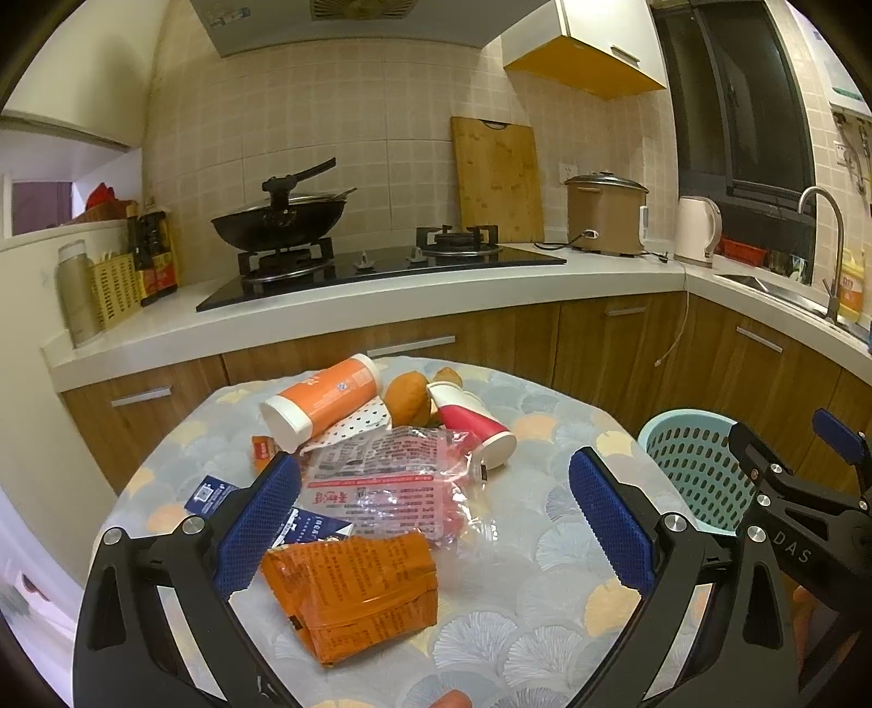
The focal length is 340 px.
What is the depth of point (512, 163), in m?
0.985
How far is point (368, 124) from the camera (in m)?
0.831
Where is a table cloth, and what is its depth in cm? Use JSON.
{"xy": [545, 572], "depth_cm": 19.9}
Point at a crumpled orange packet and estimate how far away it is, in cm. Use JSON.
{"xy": [355, 589], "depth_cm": 14.6}
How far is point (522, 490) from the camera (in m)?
0.274
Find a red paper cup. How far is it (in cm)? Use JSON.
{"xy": [477, 427], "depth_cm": 27.6}
